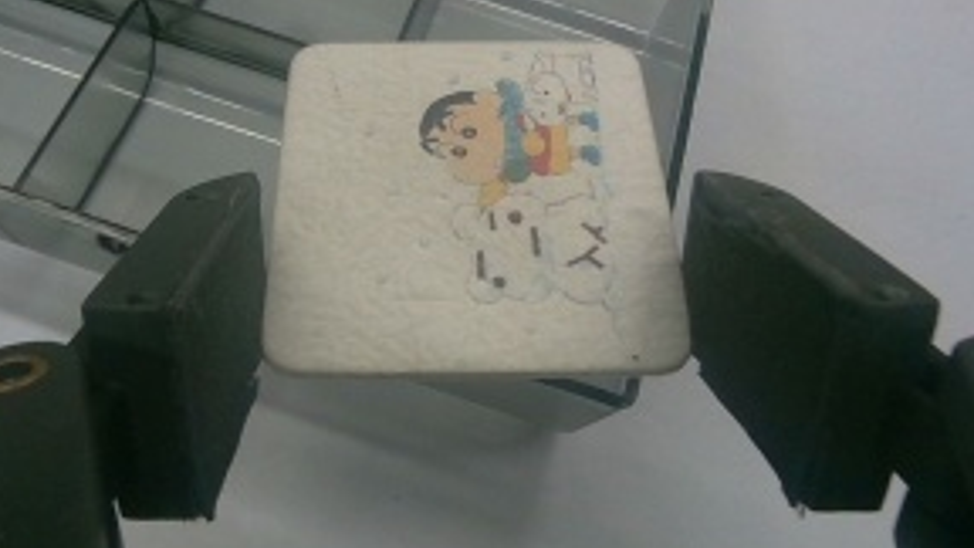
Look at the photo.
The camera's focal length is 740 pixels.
From the lens, the cartoon-printed tile @ (475, 258) is about 9.1 cm away.
The width across the cartoon-printed tile @ (475, 258) works out to 5.1 cm.
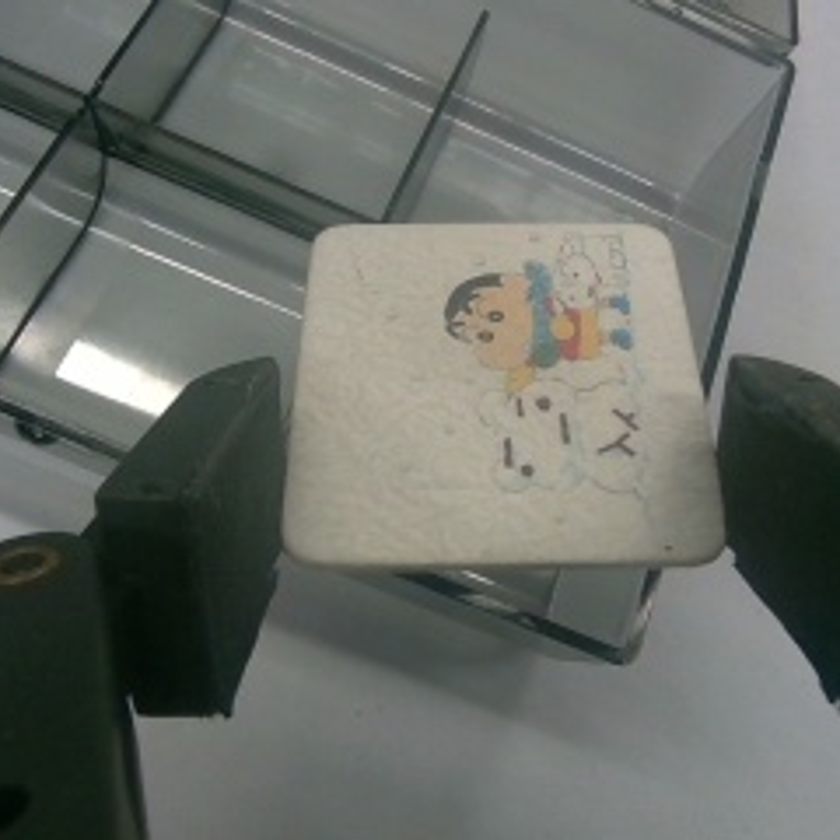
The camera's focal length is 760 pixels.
From the lens, the small square white card @ (502, 432) is about 9.2 cm away.
The width across the small square white card @ (502, 432) works out to 5.0 cm.
